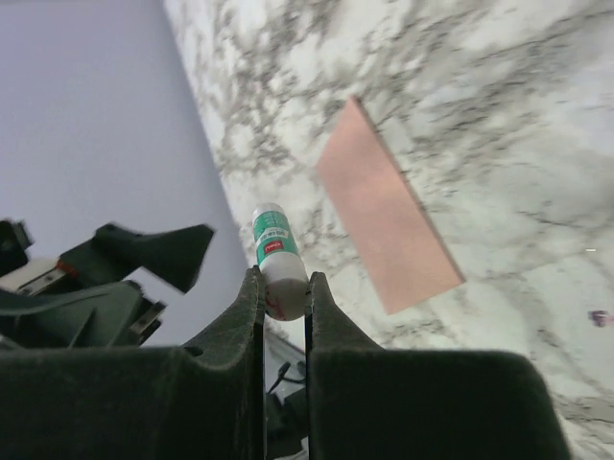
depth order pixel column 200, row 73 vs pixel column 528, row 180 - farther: Pixel column 200, row 73.
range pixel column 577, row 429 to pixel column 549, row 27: 0.212 meters.
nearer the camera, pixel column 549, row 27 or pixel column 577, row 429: Pixel column 549, row 27.
